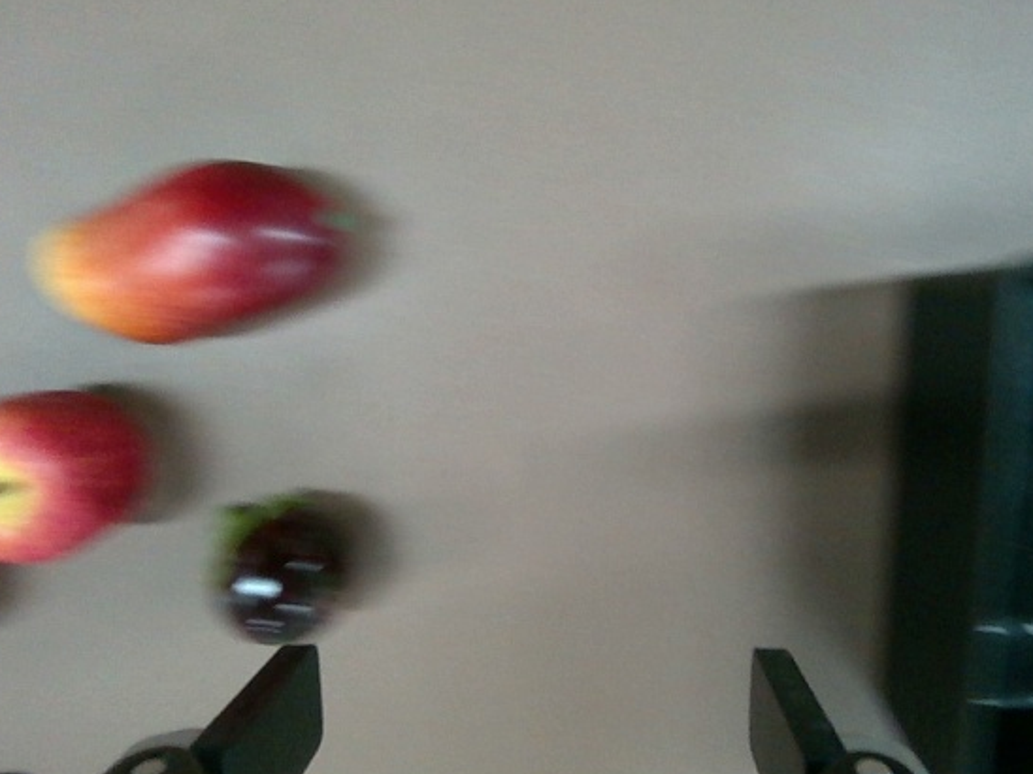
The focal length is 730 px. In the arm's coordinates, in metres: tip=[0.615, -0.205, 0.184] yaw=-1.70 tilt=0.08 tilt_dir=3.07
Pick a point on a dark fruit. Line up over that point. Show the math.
Dark fruit: pixel (283, 571)
Spot straight below the gripper: (557, 475)
Gap right in the image ≈ -0.115 m
Gap up in the image ≈ -0.028 m
Image right, in the arm's axes = (cos(yaw), sin(yaw)) = (cos(-1.70), sin(-1.70)) = (-0.129, -0.992)
Image up, in the arm's axes = (-sin(yaw), cos(yaw)) = (0.992, -0.129)
Move = gap right · image right + gap up · image up = -0.115 · (-0.129, -0.992) + (-0.028) · (0.992, -0.129) = (-0.013, 0.118) m
New position = tip + move = (0.615, -0.205) + (-0.013, 0.118) = (0.602, -0.087) m
Length of the move = √((-0.013)² + 0.118²) = 0.119 m
Lined up to begin with (within 0.02 m)? 0.119 ≥ 0.02, so no
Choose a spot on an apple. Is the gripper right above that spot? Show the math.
Apple: pixel (49, 481)
Spot straight below the gripper: (557, 475)
Gap right in the image ≈ -0.201 m
Gap up in the image ≈ 0.016 m
Image right, in the arm's axes = (cos(yaw), sin(yaw)) = (cos(-1.70), sin(-1.70)) = (-0.129, -0.992)
Image up, in the arm's axes = (-sin(yaw), cos(yaw)) = (0.992, -0.129)
Move = gap right · image right + gap up · image up = -0.201 · (-0.129, -0.992) + 0.016 · (0.992, -0.129) = (0.042, 0.197) m
New position = tip + move = (0.615, -0.205) + (0.042, 0.197) = (0.657, -0.008) m
Length of the move = √(0.042² + 0.197²) = 0.201 m
Lined up (within 0.02 m)? 0.201 ≥ 0.02, so no
